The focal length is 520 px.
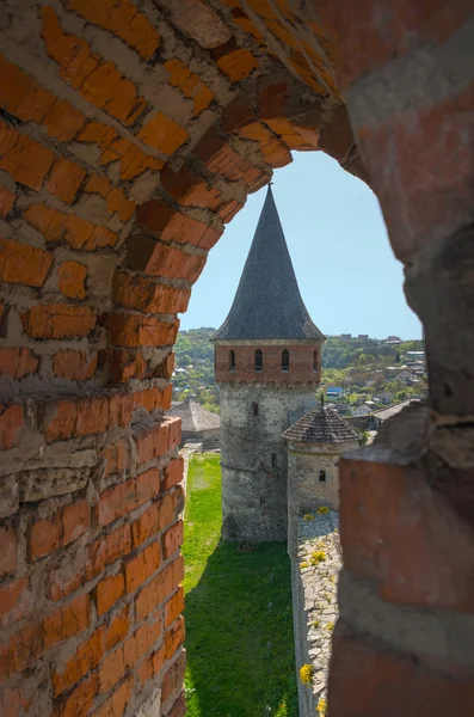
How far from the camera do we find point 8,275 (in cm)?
152

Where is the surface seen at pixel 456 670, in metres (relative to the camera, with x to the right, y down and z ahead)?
(0.27, 0.39, 0.64)

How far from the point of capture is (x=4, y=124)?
133 cm

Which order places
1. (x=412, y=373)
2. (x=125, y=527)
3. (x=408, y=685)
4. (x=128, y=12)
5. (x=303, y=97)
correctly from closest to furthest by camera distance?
(x=408, y=685)
(x=128, y=12)
(x=303, y=97)
(x=125, y=527)
(x=412, y=373)

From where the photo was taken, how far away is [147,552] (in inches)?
82.0

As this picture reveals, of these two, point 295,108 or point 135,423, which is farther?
point 135,423

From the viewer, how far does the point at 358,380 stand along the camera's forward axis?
60875 millimetres

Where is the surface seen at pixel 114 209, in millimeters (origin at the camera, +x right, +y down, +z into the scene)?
(-429, -519, 1820)

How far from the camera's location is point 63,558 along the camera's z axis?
5.40 ft

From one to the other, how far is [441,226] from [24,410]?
49.7 inches

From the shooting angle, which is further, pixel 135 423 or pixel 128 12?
pixel 135 423

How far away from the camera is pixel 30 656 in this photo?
151cm

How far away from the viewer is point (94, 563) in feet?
5.84

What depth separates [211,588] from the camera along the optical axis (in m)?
13.2

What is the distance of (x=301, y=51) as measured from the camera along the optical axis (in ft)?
4.30

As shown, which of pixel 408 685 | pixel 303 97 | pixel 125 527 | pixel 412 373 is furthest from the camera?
pixel 412 373

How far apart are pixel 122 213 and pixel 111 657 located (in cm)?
157

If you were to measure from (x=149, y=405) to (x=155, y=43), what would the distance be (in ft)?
4.43

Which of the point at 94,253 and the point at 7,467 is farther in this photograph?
the point at 94,253

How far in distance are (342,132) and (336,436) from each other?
11.3 m

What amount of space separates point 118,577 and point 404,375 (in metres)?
53.2

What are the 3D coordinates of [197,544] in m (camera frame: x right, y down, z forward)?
(-1.25, 5.87, 16.48)

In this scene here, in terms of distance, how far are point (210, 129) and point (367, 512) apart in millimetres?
1533
